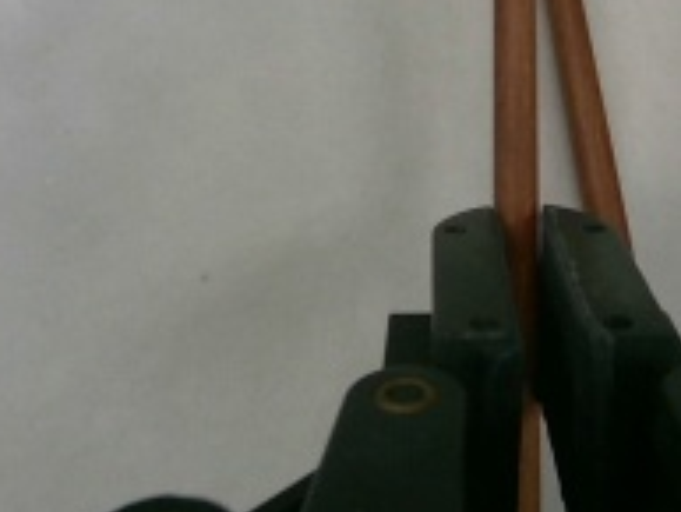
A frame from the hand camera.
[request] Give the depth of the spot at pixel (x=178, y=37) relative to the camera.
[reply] 13.5 centimetres
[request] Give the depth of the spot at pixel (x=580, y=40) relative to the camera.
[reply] 12.7 centimetres
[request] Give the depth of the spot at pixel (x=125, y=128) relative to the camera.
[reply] 13.5 centimetres
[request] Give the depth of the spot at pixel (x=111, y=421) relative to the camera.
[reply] 13.2 centimetres
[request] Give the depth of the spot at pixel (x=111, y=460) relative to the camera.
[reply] 13.2 centimetres
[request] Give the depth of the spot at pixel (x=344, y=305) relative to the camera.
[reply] 13.0 centimetres
